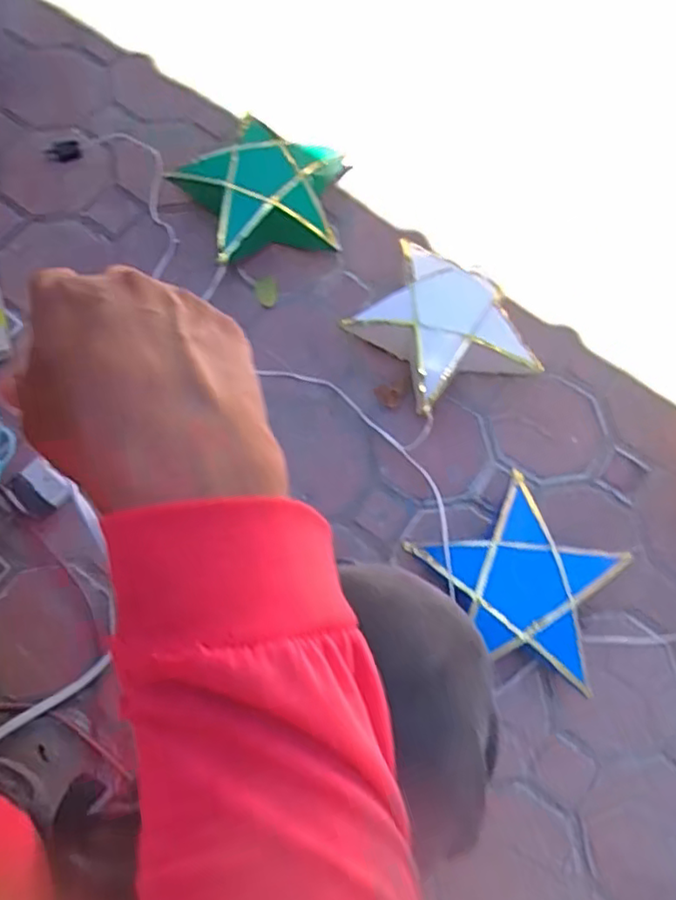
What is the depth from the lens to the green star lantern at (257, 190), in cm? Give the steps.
Edges: (167, 174), (345, 174)
True size across the line of sight ≈ 24.5 cm
Size in pixels = 345 − 167 = 178 px
Focal length ≈ 630 px
Distance from the camera = focal length × true size ÷ size in pixels = 630 × 24.5 ÷ 178 = 86.7 cm
